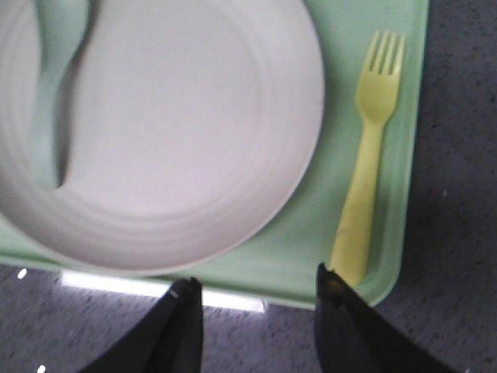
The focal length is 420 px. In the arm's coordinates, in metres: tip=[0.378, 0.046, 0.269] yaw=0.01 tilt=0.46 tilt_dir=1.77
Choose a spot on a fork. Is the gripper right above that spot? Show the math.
Fork: at (376, 91)
Spot straight below the gripper: (280, 263)
Offset right in the picture ~ 0.063 m
Offset up in the picture ~ 0.107 m
Picture right, in the arm's axes = (cos(yaw), sin(yaw)) = (cos(0.01), sin(0.01)) = (1.000, 0.010)
Picture up, in the arm's axes = (-sin(yaw), cos(yaw)) = (-0.010, 1.000)
Move = offset right * picture right + offset up * picture up = 0.063 * (1.000, 0.010) + 0.107 * (-0.010, 1.000) = (0.062, 0.108) m
Goal = tip + move = (0.378, 0.046) + (0.062, 0.108) = (0.440, 0.154) m
Length of the move = sqrt(0.062**2 + 0.108**2) = 0.125 m
Lined up (within 0.02 m)? 0.125 >= 0.02, so no
